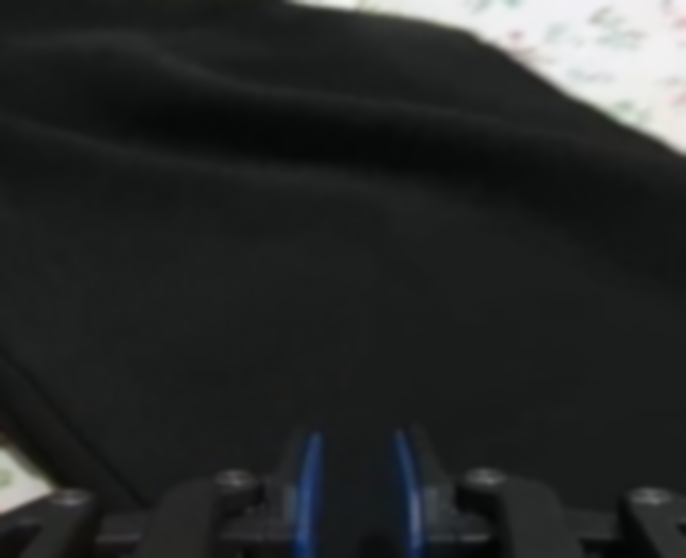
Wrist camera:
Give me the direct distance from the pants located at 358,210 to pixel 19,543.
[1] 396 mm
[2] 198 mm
[2] 198 mm
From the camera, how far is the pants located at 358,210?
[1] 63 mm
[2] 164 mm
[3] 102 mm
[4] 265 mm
[4] 265 mm
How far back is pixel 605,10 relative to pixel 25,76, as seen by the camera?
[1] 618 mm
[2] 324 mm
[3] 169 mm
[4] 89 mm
[4] 89 mm
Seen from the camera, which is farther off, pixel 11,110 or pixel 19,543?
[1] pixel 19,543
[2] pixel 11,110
[2] pixel 11,110
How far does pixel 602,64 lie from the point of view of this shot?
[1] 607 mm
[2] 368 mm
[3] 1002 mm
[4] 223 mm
[2] 368 mm
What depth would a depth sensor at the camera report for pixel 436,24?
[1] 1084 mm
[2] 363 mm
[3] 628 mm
[2] 363 mm
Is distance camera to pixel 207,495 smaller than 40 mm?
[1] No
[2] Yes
[1] No
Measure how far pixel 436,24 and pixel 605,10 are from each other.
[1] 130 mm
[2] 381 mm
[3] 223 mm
[1] 130 mm
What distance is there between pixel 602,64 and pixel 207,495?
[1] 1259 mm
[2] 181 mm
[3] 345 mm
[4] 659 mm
[3] 345 mm
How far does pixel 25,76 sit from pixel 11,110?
24 mm.
